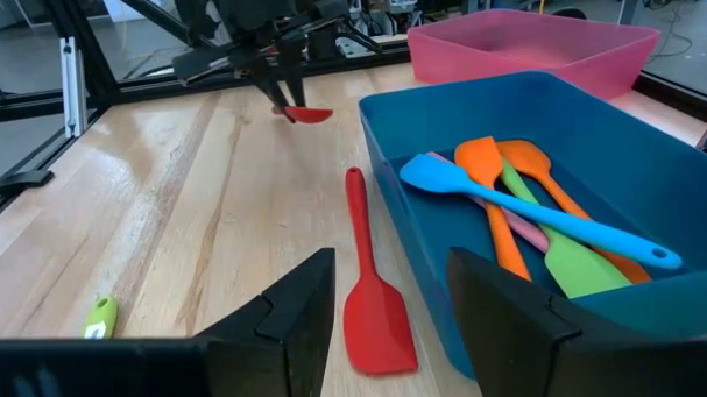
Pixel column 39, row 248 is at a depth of 32.6 cm.
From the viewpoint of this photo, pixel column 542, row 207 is 26.3 cm away.
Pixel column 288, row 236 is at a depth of 30.7 cm.
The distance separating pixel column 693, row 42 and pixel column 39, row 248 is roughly 409.3 cm.
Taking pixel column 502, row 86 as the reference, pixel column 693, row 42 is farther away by 254.5 cm.
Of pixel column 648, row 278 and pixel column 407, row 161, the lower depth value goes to pixel column 648, row 278.
